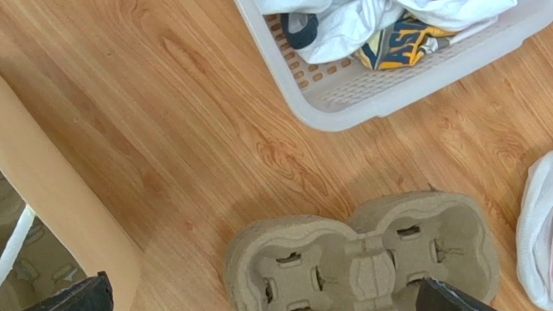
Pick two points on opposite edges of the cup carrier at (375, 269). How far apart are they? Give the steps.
Real size ~ 21.9 cm
Edges: (231, 305), (494, 241)
Apparent size = sqrt((494 - 231)**2 + (305 - 241)**2) = 271 px
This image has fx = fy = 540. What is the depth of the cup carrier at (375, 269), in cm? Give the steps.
Depth = focal length * real size / apparent size = 540 * 21.9 / 271 = 43.6 cm
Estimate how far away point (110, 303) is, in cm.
14.8
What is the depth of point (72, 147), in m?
0.46
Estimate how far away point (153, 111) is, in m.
0.48
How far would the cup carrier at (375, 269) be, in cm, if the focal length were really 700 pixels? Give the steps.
Depth = focal length * real size / apparent size = 700 * 21.9 / 271 = 56.6 cm
